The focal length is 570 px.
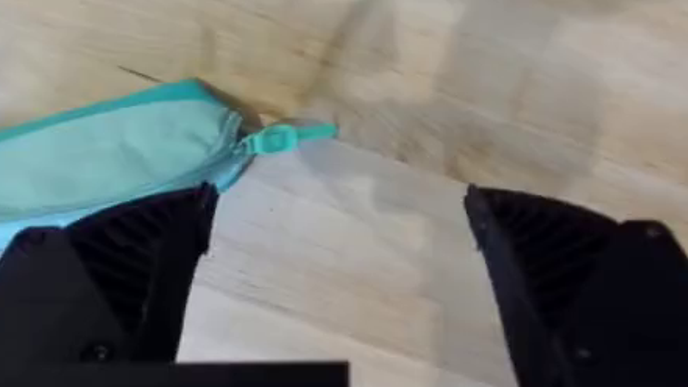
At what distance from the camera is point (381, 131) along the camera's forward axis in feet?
1.272

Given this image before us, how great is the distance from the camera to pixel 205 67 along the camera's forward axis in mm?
382

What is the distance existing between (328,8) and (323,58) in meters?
0.032

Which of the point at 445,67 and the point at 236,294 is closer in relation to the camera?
the point at 445,67

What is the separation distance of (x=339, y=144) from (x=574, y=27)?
0.170 m

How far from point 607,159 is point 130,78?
1.079ft

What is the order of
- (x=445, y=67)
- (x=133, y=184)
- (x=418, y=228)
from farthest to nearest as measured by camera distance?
(x=418, y=228) > (x=445, y=67) > (x=133, y=184)

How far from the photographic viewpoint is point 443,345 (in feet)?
1.410

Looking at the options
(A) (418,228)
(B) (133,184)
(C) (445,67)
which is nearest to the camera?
(B) (133,184)

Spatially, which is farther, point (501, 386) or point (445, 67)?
point (501, 386)

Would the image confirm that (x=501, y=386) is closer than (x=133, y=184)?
No

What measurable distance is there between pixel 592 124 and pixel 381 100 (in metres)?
0.140

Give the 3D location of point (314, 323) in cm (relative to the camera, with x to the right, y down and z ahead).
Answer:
(-2.2, 9.7, 43.3)

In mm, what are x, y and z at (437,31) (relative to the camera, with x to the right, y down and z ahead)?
(61, -105, 366)

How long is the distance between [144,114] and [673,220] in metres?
0.358

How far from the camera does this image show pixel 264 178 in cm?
40.3

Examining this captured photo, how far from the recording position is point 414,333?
429mm

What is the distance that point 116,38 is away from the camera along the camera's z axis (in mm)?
380

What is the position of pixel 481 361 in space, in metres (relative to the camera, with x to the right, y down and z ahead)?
(0.101, 0.123, 0.431)

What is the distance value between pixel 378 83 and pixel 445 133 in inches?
2.23

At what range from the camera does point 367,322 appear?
42.9cm

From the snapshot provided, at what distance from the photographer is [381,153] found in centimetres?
39.2

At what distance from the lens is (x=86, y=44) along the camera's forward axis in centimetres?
38.3
